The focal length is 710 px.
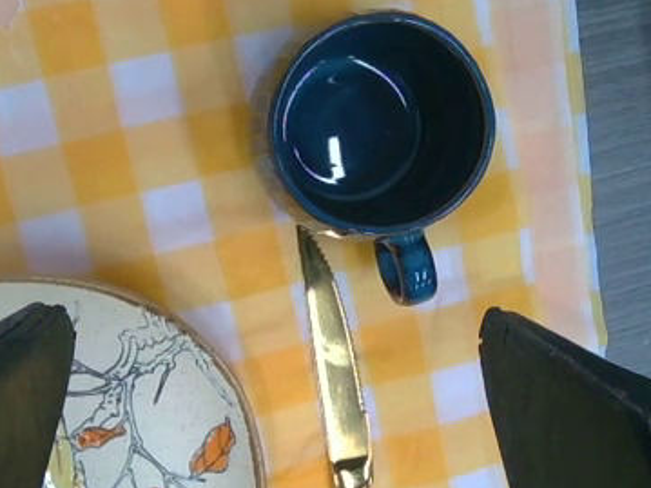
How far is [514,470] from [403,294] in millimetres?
131

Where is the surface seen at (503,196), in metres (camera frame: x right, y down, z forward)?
(0.076, -0.020, 0.308)

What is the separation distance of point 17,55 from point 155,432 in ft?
0.526

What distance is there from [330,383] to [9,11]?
198 millimetres

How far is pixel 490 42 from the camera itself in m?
0.299

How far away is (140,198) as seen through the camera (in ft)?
0.932

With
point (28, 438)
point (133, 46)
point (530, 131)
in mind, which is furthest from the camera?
point (530, 131)

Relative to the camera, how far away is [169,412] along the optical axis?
29.0cm

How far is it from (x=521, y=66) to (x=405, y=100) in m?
0.053

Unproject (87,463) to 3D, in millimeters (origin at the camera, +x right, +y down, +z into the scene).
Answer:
(-97, 90, 288)

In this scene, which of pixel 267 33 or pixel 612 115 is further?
pixel 612 115

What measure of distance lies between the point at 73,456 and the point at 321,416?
0.342 ft

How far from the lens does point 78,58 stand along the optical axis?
10.77 inches

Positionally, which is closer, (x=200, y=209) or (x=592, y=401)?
(x=592, y=401)

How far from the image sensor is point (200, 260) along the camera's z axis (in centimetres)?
29.1

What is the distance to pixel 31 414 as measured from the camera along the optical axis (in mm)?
123

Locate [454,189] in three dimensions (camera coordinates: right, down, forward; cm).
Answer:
(4.5, -1.9, 25.0)

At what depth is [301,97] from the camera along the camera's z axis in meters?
0.287

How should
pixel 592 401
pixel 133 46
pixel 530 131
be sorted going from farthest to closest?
pixel 530 131 → pixel 133 46 → pixel 592 401

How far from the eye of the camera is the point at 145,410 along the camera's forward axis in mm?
289

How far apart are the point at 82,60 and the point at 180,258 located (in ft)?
0.286

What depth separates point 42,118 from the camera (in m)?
0.274

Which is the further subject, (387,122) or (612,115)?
(612,115)
